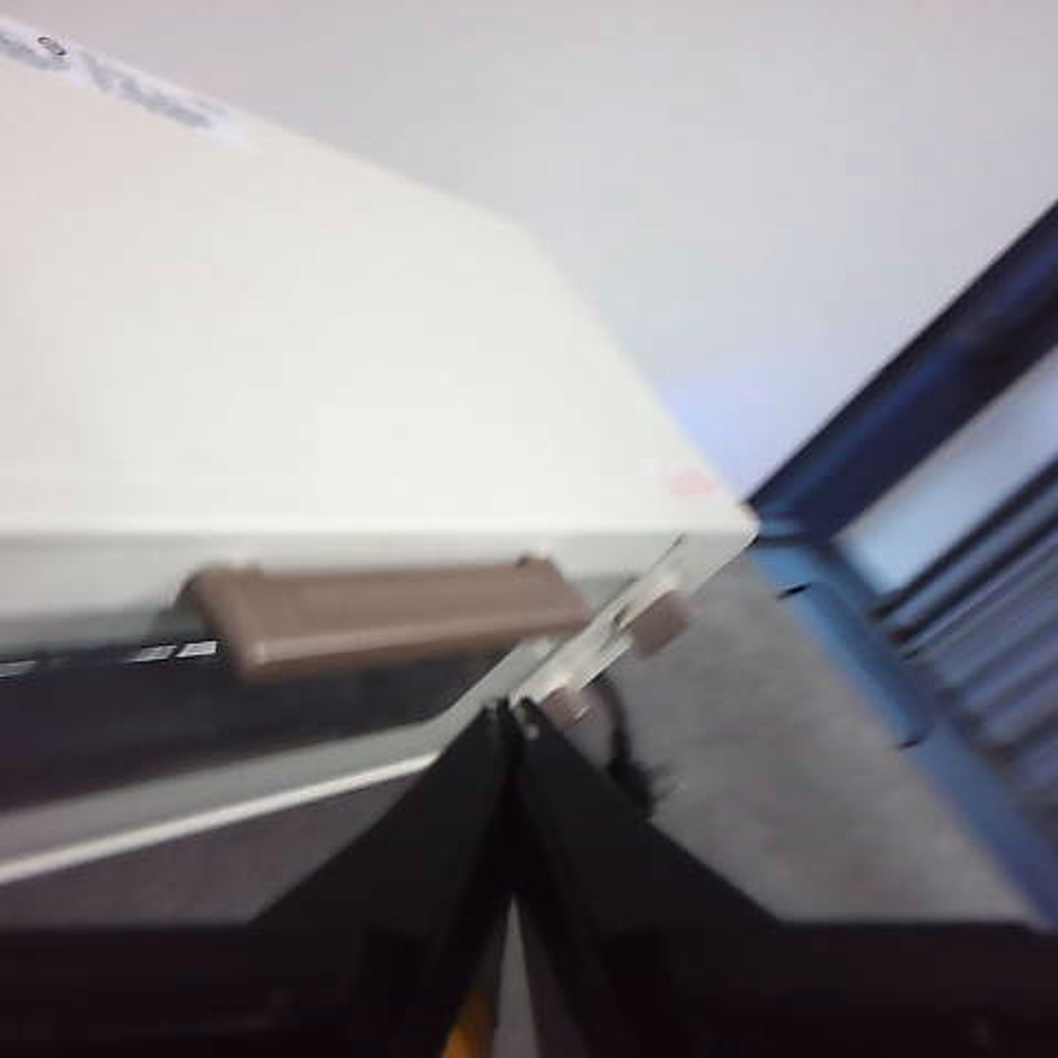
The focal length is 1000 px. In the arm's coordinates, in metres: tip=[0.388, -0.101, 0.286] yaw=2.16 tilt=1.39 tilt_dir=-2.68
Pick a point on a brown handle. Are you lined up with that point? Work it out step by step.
Brown handle: at (382, 618)
Where the gripper would land if lowered vertically: (266, 1029)
Error right in the image ~ 0.010 m
Error up in the image ~ 0.115 m
Image right, in the arm's axes = (cos(yaw), sin(yaw)) = (cos(2.16), sin(2.16)) = (-0.556, 0.831)
Image up, in the arm's axes = (-sin(yaw), cos(yaw)) = (-0.831, -0.556)
Move = error right * image right + error up * image up = 0.010 * (-0.556, 0.831) + 0.115 * (-0.831, -0.556) = (-0.101, -0.056) m
Target = tip + move = (0.388, -0.101) + (-0.101, -0.056) = (0.287, -0.157) m
Distance to move = sqrt((-0.101)**2 + (-0.056)**2) = 0.115 m
Lined up (within 0.02 m)? 0.115 >= 0.02, so no
